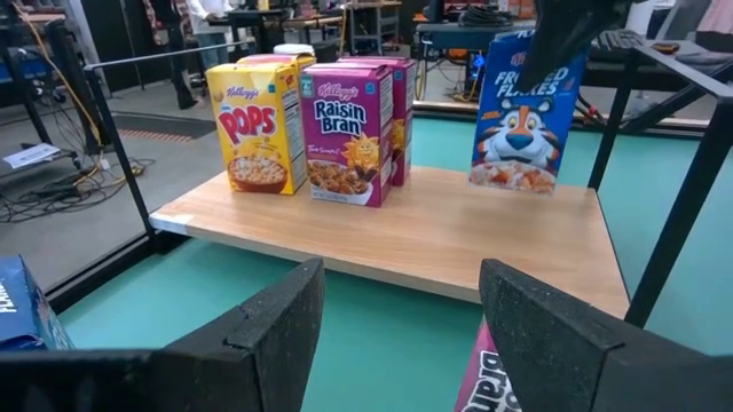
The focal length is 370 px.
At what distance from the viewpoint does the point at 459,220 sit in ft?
1.096

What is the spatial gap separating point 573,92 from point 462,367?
221 mm

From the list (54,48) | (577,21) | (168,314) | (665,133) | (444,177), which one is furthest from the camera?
(54,48)

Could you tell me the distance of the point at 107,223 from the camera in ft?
6.512

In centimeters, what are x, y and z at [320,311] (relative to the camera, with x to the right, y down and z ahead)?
(-1.3, 2.7, 9.7)

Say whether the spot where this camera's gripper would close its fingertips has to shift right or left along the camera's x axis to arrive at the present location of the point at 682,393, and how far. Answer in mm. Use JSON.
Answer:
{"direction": "right", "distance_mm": 28}

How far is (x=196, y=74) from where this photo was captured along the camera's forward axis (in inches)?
152.27

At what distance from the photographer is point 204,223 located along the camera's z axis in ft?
1.111

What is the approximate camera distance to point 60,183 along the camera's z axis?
237.4 centimetres

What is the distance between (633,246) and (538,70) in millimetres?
209

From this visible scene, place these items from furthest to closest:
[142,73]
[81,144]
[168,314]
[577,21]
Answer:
[142,73], [81,144], [168,314], [577,21]

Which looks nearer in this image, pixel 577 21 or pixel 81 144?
pixel 577 21

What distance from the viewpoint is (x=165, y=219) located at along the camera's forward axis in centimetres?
34.8

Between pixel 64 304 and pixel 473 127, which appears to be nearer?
pixel 64 304

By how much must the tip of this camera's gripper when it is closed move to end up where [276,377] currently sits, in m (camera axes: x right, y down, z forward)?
(-0.027, 0.012, -0.041)

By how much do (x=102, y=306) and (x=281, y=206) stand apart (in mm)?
171

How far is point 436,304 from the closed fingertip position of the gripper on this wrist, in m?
0.203

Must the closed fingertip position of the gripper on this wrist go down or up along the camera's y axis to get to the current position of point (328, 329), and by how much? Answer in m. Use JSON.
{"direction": "down", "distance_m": 0.072}

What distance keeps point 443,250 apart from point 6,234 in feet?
8.340

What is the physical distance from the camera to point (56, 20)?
8.496 feet

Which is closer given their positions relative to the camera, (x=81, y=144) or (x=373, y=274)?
(x=373, y=274)

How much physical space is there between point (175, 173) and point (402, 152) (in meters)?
2.503

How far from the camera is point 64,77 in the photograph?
258.3cm

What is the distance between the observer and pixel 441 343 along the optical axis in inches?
10.46

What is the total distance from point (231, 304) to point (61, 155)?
9.384 feet

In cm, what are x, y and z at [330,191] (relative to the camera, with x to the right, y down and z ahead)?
(-3.8, -1.8, 36.3)

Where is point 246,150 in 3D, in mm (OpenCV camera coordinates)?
(-121, -59, 366)
